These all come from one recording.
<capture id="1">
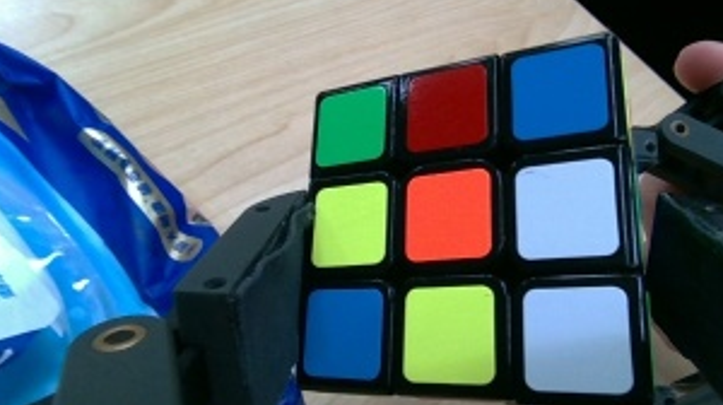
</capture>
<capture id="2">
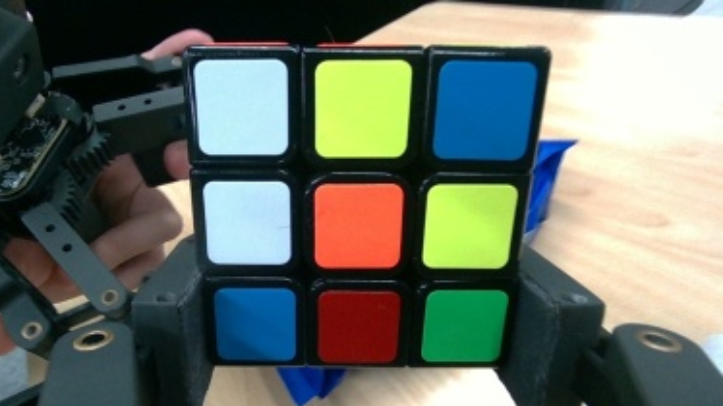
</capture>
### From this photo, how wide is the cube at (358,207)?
approximately 59 millimeters

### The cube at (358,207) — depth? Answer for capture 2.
approximately 75 millimeters

